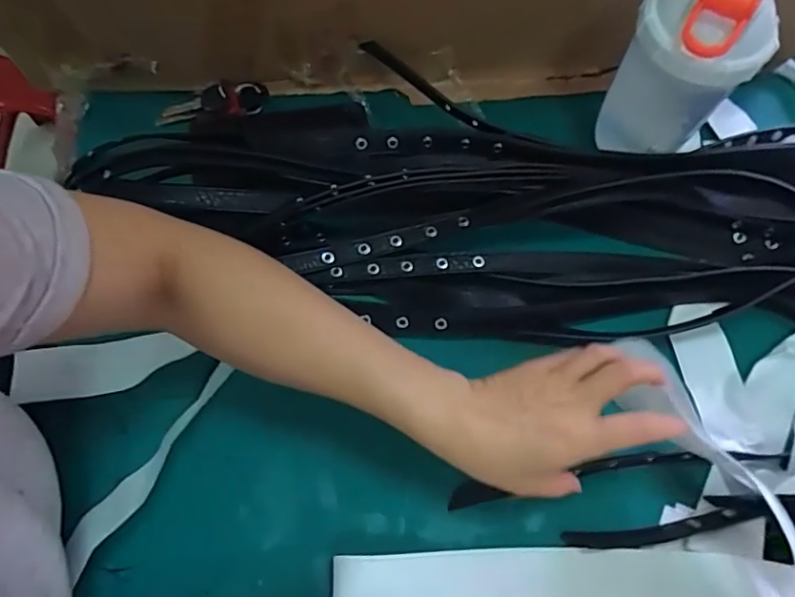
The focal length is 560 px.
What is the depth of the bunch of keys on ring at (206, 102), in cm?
53.2
